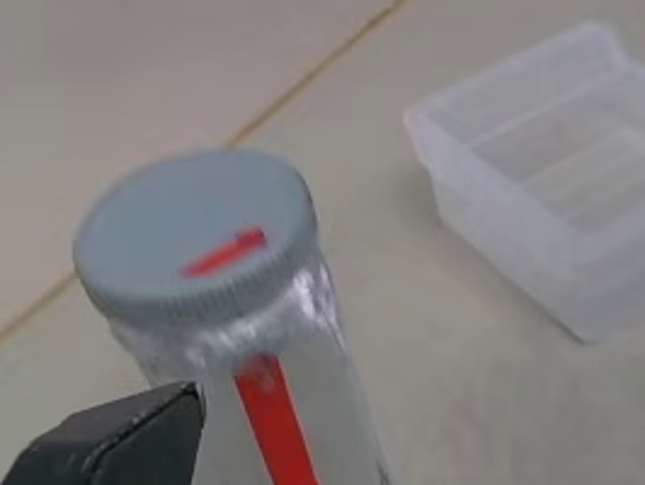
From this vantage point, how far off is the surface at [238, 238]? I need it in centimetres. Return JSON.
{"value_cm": 18.9}
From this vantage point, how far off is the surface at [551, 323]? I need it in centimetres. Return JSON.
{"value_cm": 28.8}
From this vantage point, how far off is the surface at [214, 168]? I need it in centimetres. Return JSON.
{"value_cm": 19.9}
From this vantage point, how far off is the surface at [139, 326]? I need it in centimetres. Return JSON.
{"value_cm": 19.2}
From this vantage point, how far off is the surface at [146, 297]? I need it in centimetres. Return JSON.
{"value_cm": 18.7}
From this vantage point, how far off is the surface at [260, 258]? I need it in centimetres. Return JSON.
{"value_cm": 19.0}
